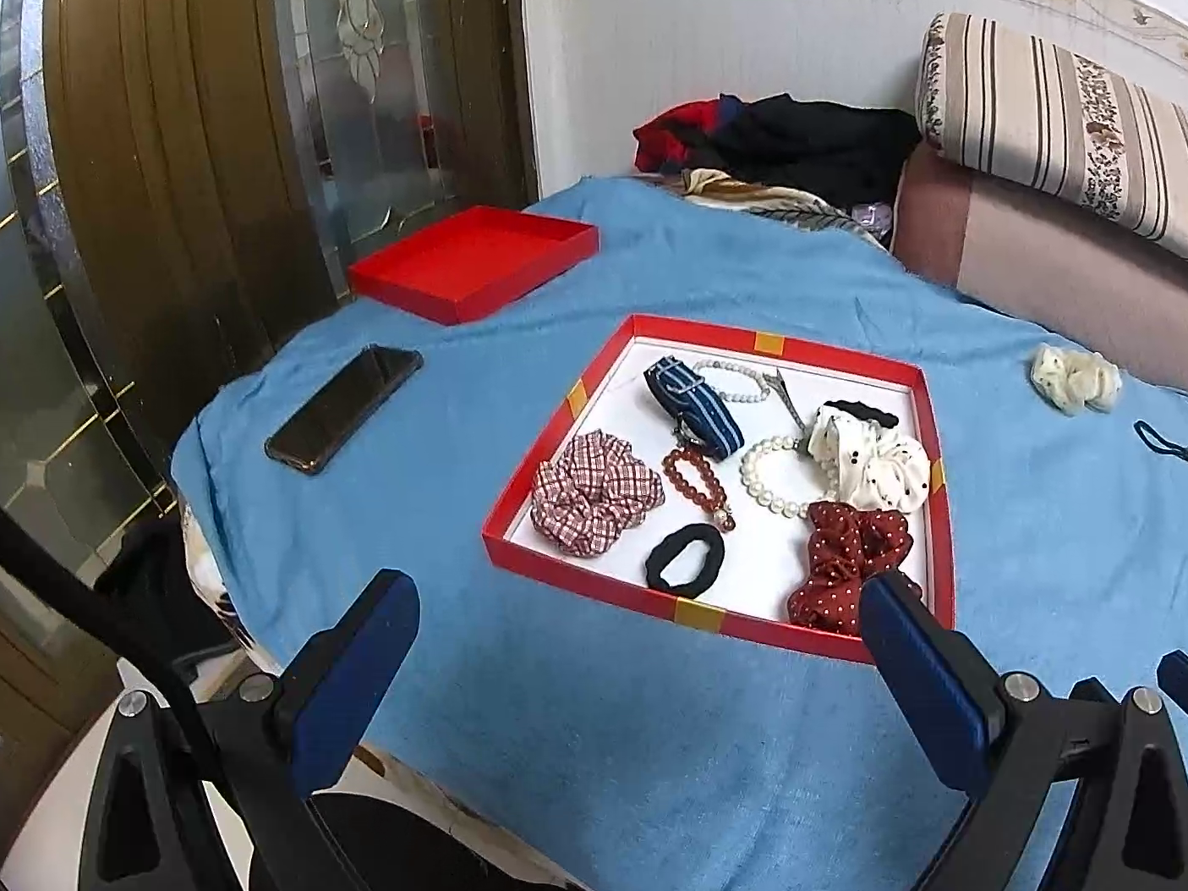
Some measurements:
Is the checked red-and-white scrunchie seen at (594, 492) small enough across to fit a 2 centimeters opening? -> No.
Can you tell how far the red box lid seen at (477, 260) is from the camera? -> 62.4 centimeters.
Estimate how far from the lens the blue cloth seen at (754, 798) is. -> 18.6 centimeters.
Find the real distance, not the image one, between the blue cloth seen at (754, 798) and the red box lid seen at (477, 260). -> 63.6 centimeters.
